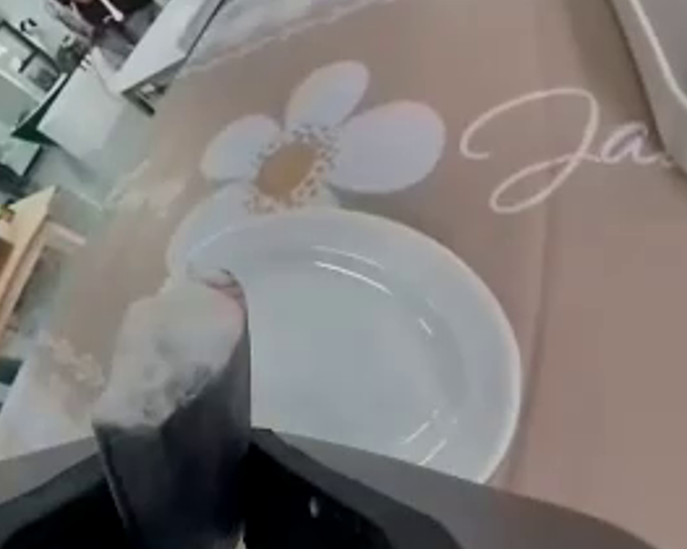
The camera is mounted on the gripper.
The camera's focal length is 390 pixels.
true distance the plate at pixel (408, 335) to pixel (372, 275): 2.7 cm
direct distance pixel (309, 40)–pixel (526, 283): 24.0 cm
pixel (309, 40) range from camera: 27.6 cm
